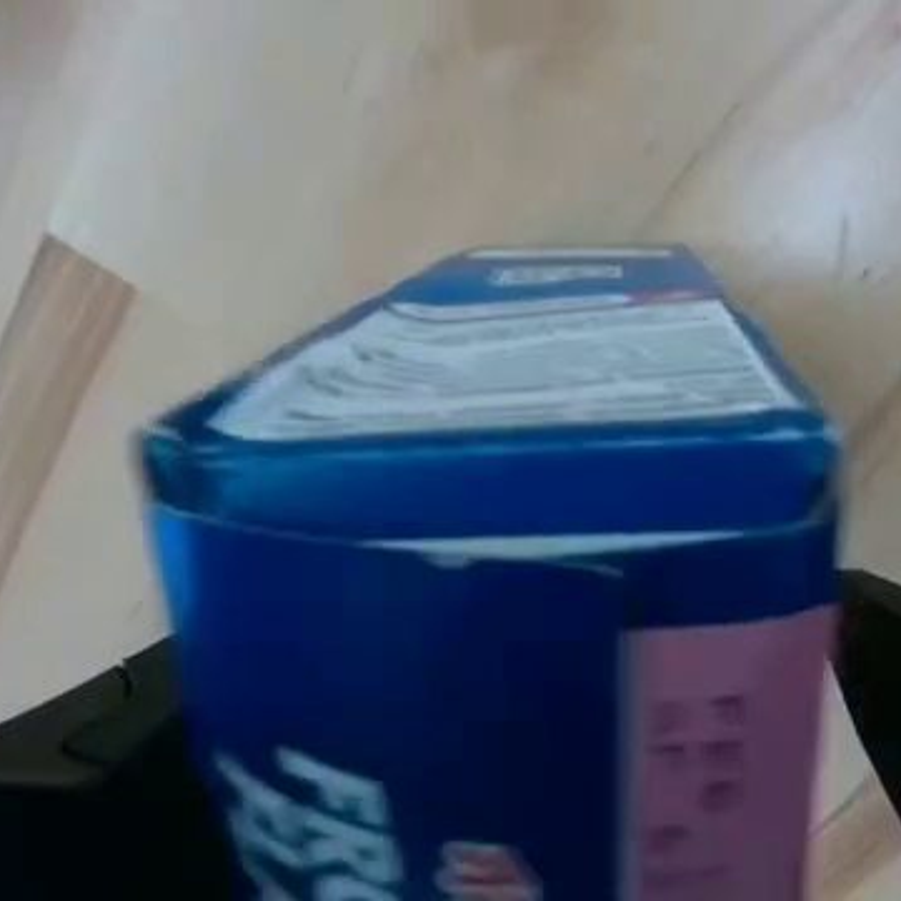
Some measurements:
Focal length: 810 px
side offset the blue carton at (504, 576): Left 1.0 cm
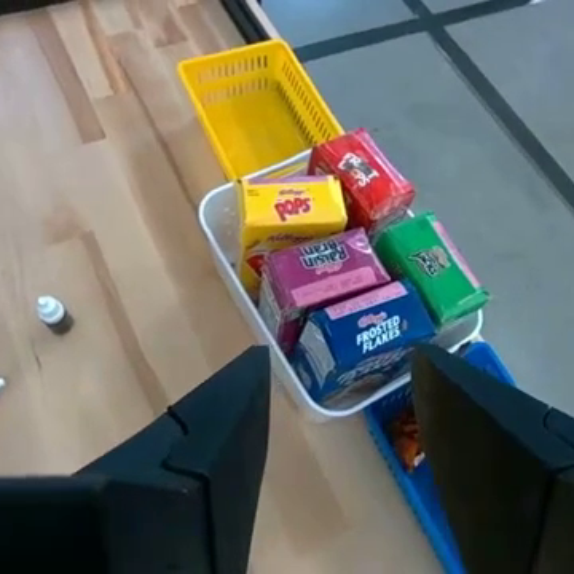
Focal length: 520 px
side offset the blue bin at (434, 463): Right 1.3 cm
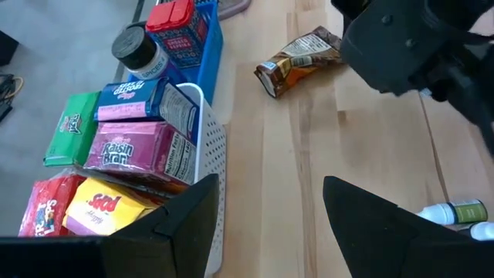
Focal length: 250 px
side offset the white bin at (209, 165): Left 4.9 cm
